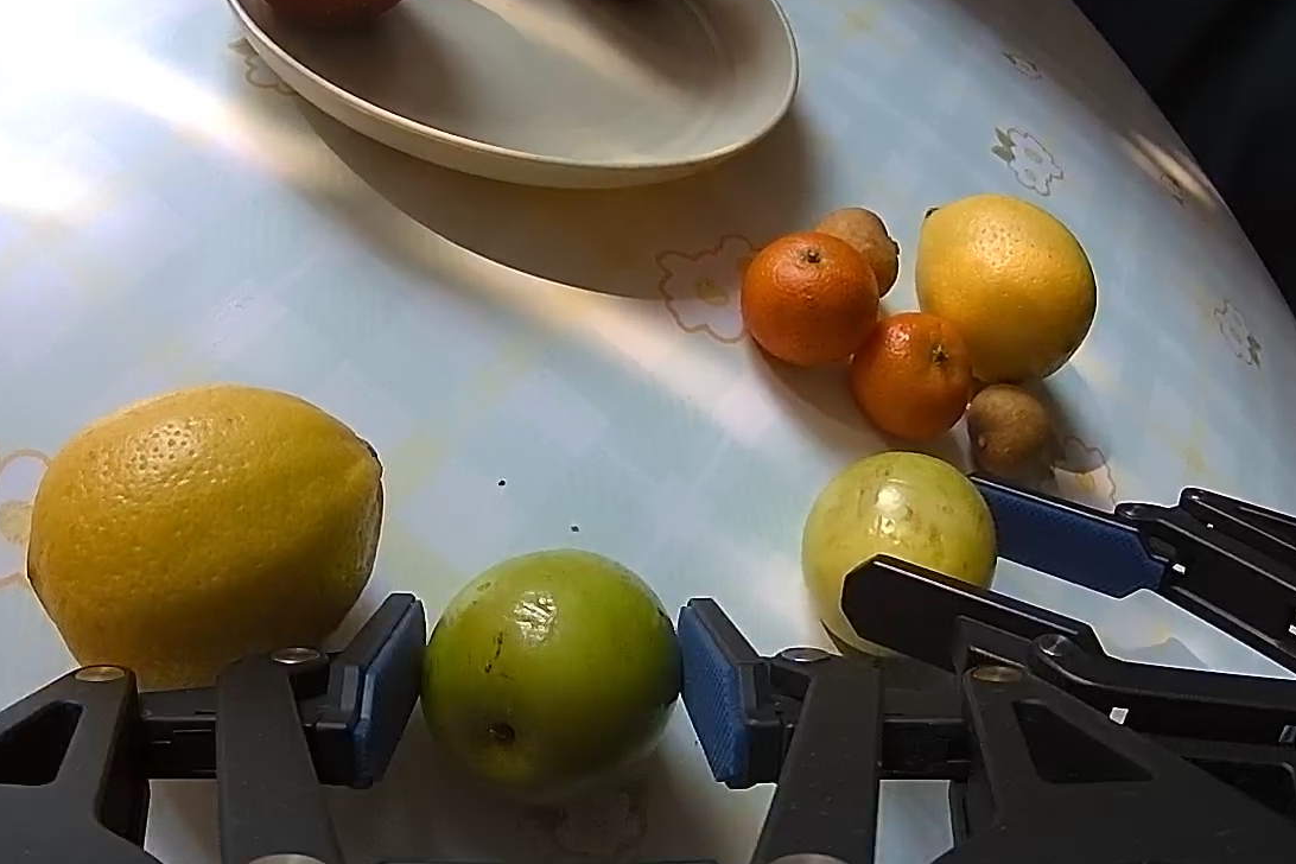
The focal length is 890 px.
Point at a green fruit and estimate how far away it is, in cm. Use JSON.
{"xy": [552, 660], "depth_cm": 12.5}
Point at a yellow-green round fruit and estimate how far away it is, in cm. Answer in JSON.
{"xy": [902, 504], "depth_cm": 18.0}
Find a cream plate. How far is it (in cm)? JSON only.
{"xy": [506, 70], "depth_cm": 26.3}
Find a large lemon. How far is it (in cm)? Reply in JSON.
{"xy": [203, 526], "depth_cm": 12.2}
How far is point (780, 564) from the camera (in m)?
0.207
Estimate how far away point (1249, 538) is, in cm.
16.8
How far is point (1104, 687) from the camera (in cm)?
12.3
